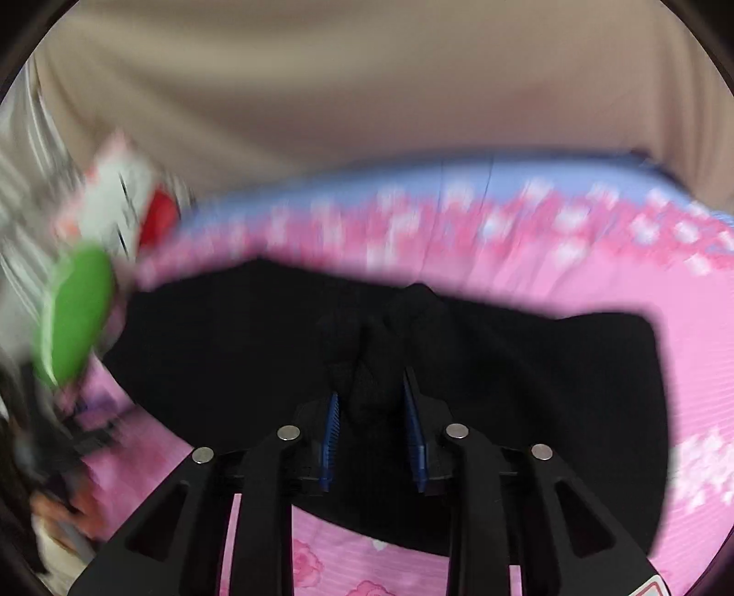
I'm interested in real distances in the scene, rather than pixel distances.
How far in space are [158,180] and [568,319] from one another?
2.809 feet

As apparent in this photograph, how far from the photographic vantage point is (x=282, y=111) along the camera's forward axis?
30.0 centimetres

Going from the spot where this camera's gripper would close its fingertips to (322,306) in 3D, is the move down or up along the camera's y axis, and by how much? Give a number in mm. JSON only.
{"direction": "up", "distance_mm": 36}

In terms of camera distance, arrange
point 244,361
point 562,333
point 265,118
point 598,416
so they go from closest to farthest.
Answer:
point 598,416
point 562,333
point 244,361
point 265,118

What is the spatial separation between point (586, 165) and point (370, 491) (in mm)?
441

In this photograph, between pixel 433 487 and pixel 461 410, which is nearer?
pixel 433 487

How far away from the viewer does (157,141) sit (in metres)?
0.408

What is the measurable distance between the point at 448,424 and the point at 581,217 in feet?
0.912

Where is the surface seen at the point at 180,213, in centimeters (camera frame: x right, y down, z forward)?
(-51.4, -25.3, 61.9)

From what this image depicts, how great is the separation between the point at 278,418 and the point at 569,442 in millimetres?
200

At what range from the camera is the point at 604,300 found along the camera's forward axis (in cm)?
16.9

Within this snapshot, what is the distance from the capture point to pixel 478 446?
0.226 feet

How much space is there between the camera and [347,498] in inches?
5.58

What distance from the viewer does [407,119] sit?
0.292 meters

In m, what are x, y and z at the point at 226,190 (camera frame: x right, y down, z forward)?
(-0.327, -0.266, 0.554)

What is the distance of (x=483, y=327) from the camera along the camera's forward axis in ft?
0.616

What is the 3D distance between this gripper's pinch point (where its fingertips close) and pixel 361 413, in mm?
19

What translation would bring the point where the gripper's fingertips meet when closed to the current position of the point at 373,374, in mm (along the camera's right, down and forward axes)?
(1, -8, -12)

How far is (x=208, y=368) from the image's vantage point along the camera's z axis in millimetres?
239

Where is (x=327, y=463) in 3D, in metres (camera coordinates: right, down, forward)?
(-0.012, 0.047, 0.074)

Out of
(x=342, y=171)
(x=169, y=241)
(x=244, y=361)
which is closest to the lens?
(x=244, y=361)

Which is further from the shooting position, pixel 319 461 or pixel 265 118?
pixel 265 118

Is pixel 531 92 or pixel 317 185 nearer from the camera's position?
pixel 531 92

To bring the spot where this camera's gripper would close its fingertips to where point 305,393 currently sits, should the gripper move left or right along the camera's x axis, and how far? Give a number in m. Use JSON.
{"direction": "left", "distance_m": 0.049}

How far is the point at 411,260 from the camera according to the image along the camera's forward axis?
0.266 metres

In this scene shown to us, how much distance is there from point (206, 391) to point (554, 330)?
29.8cm

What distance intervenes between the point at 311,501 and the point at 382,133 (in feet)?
1.324
